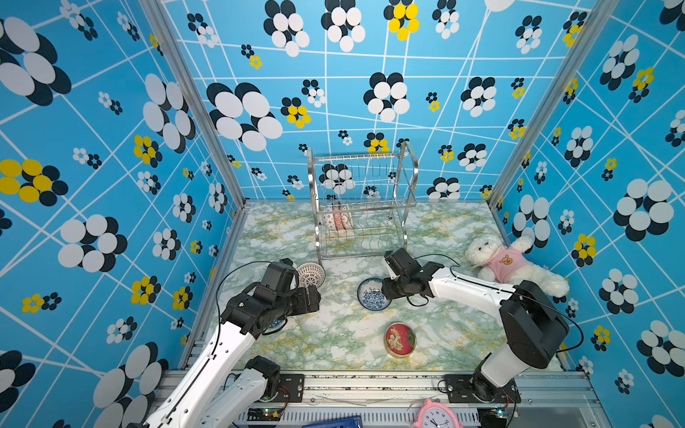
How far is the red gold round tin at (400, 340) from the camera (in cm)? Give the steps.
True span ≈ 10.6 cm
Edge pixels: (387, 352), (412, 327)
Apparent span = √((412 − 387)² + (352 − 327)²) = 35 px
Focal length ≈ 260 px
Depth = focal length × true span / apparent span = 260 × 10.6 / 35 = 78.7 cm
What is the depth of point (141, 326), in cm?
69.7
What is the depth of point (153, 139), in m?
0.726
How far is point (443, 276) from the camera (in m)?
0.612
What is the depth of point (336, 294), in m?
0.940
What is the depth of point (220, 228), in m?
1.124
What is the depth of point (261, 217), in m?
1.173
